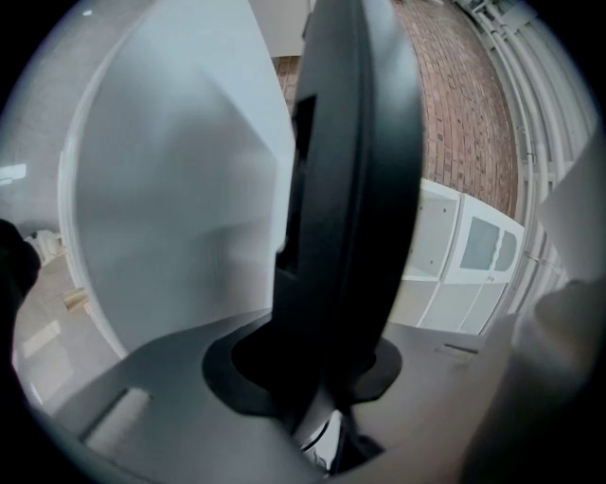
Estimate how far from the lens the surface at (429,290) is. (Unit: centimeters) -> 39.9
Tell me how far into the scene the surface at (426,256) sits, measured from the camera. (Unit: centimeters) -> 42.9
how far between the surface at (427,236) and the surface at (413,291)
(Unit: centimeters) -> 23.3
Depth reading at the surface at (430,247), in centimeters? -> 41.5
